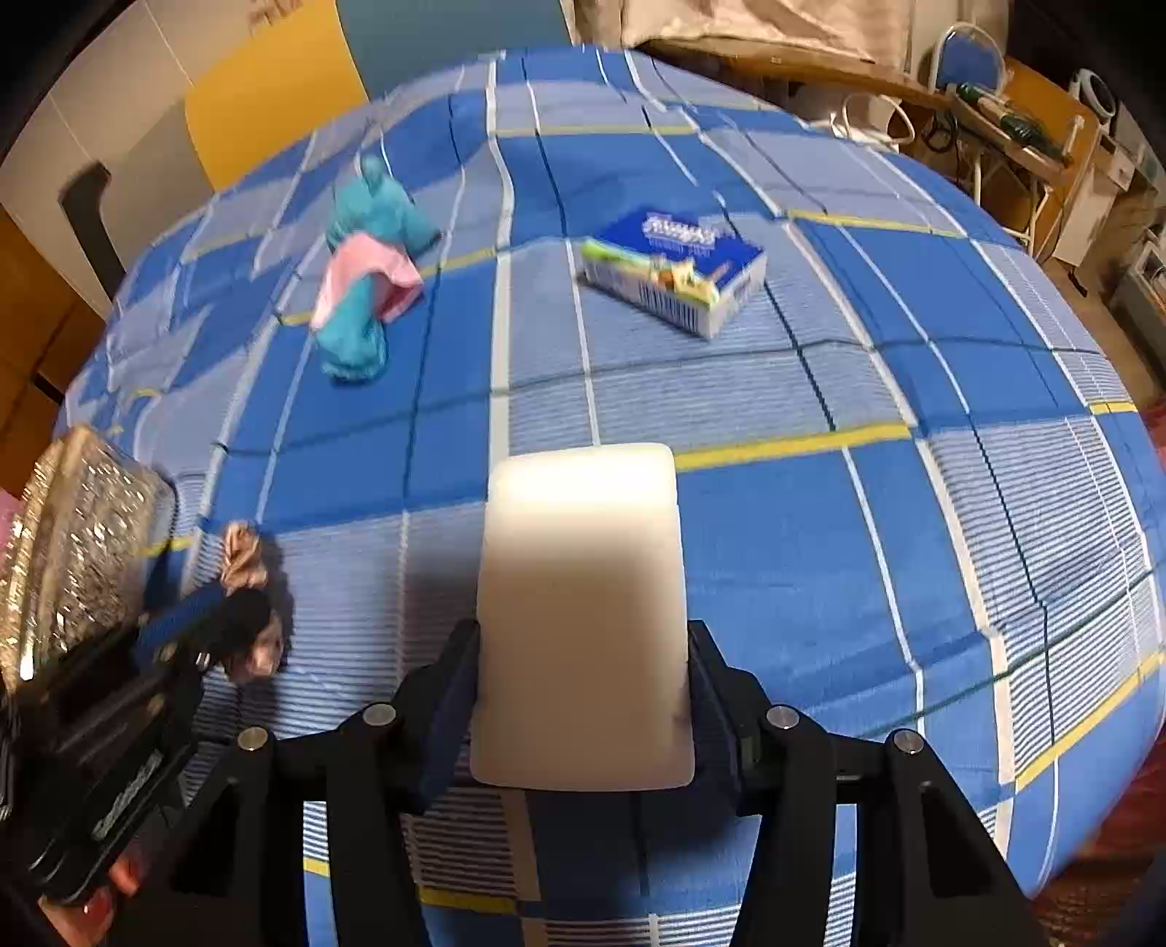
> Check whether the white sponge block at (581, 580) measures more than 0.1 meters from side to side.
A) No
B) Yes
A) No
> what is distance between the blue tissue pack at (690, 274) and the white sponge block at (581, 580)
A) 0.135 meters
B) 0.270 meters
A) 0.135 meters
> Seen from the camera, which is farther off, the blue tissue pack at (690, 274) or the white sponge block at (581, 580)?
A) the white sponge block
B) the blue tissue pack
B) the blue tissue pack
